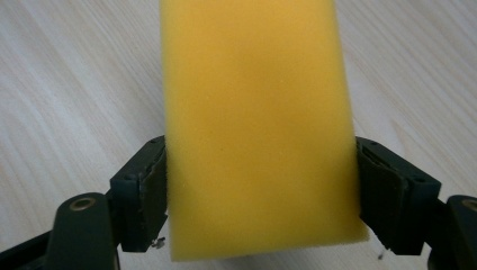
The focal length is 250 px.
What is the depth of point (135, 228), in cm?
6.8
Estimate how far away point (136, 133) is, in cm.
14.9
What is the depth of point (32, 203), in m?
0.135
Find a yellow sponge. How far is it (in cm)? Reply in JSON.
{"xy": [262, 171], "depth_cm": 8.4}
